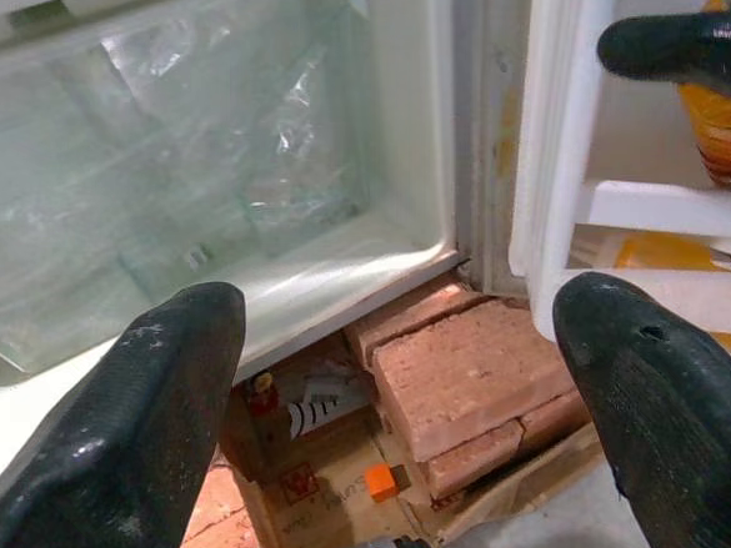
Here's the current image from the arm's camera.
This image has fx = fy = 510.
**From where this photo was taken, how far away is the point at (426,175) (m)? Roughly is fine.**
~0.42 meters

**Tell me how far it is between the point at (426,175) and the point at (492,474). I need it in m. Roughly is fine.**
~0.30 meters

**Range to the point at (466,19) (m)? Roughly is fine.**
~0.30 meters

**I want to know how far the point at (392,78) is from the camera. I need it in m. Roughly is fine.**
~0.39 meters

**I want to know how far the point at (466,19) is from the point at (392,78). I need it in m. Roughly is fine.**
~0.10 meters

**what depth is the point at (370,121) at
I need it in m. Roughly is fine.**
~0.44 meters

